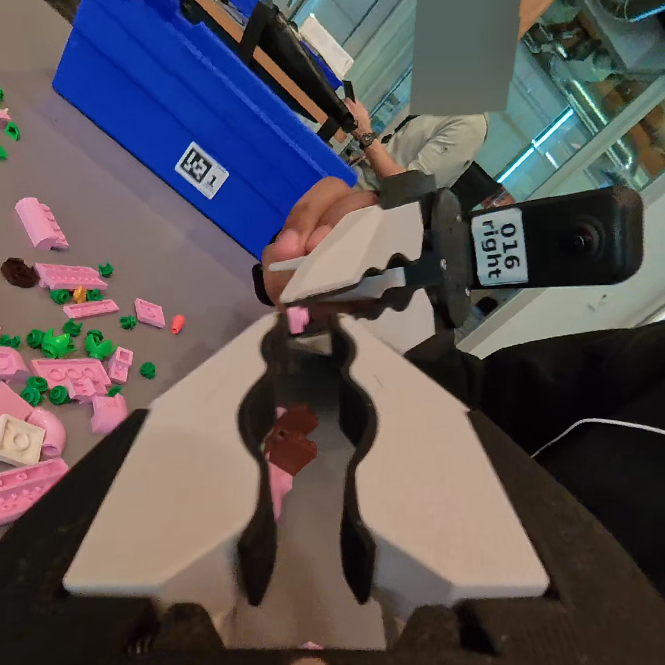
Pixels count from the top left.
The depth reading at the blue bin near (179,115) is 0.408 metres.
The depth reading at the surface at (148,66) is 0.391 metres.
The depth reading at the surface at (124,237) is 0.326 metres.
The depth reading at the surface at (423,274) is 0.245 metres.
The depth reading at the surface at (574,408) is 0.382 metres.
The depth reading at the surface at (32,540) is 0.066 metres.
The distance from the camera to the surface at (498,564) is 0.066 metres.
